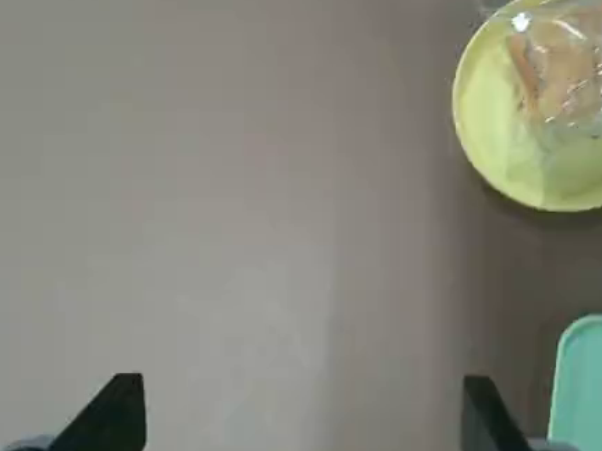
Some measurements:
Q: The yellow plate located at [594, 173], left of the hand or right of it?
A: Confirmed: right.
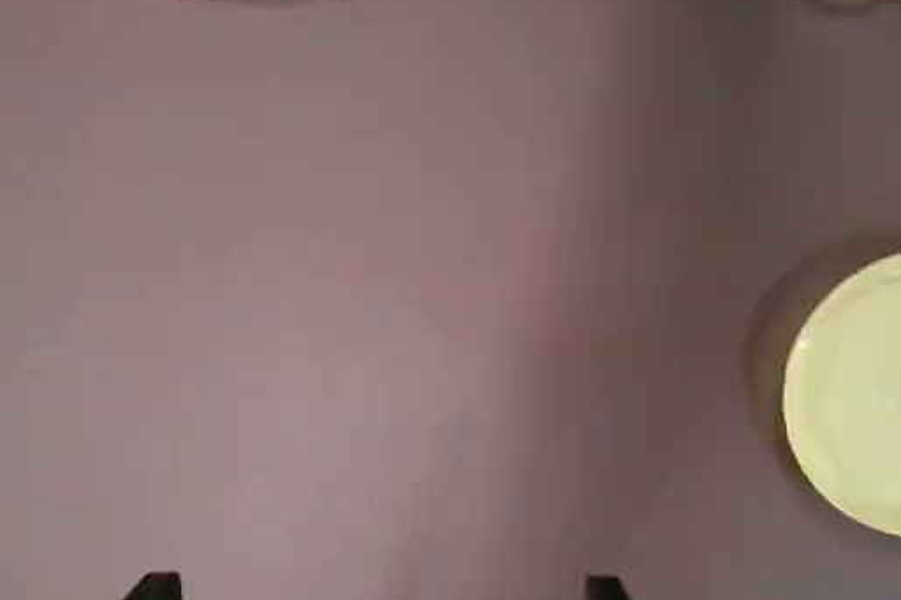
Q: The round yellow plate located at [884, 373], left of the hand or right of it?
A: Confirmed: right.
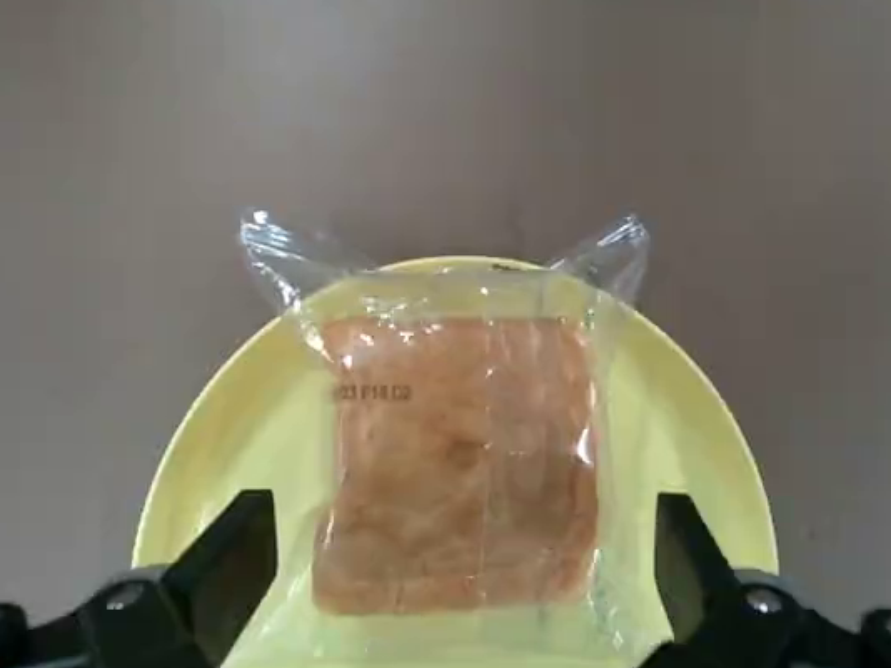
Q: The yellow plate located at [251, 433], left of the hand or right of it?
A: Confirmed: left.
